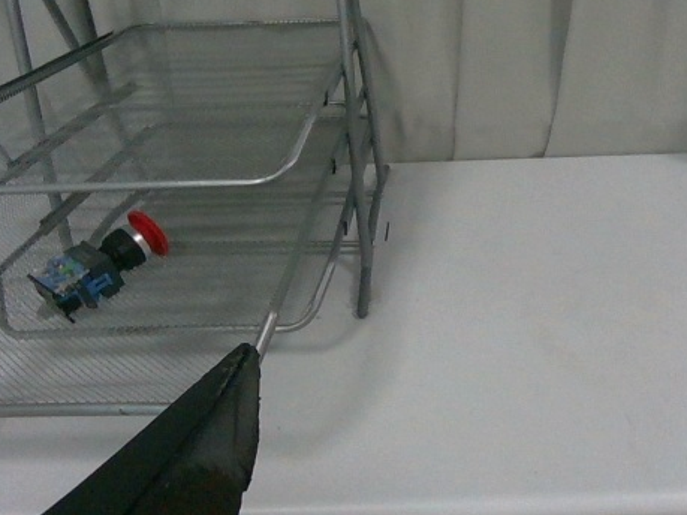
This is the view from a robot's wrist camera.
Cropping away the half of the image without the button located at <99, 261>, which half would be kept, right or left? Left.
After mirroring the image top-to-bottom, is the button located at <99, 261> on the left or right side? Left.
